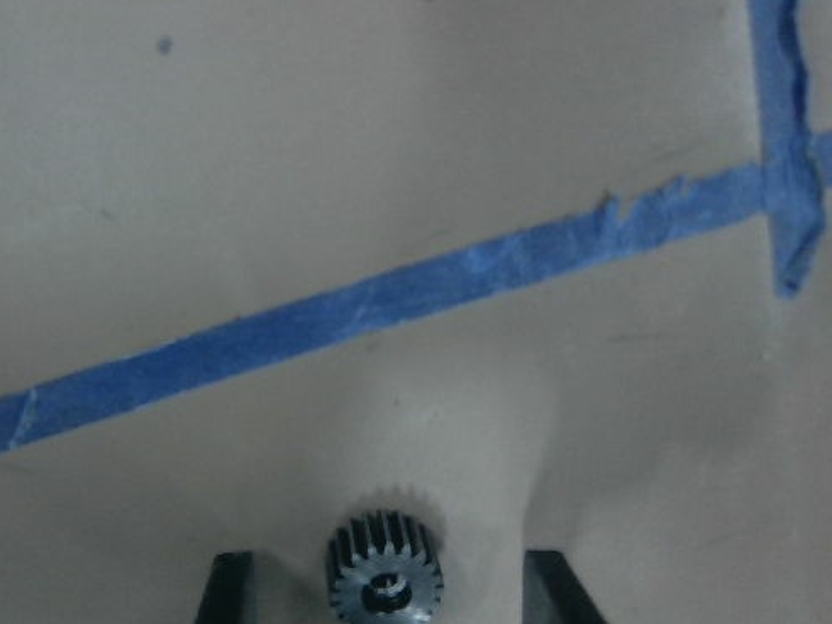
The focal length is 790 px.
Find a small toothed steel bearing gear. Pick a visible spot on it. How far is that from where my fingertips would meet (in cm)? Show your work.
Where the fingertips would meet: at (387, 593), depth ≈ 16.0 cm
Small toothed steel bearing gear: at (383, 575), depth ≈ 15.1 cm
Ahead = object depth - fingertip depth = 15.1 - 16.0 = -0.9 cm
Right of the fingertips ≈ -0.1 cm
Down from the fingertips ≈ -0.7 cm
Total distance = √(ahead² + right² + down²) = √((-0.9)² + (-0.1)² + (-0.7)²) = 1.1 cm
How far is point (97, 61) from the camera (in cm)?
12.1
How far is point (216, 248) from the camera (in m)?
0.132
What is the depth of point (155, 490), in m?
0.147
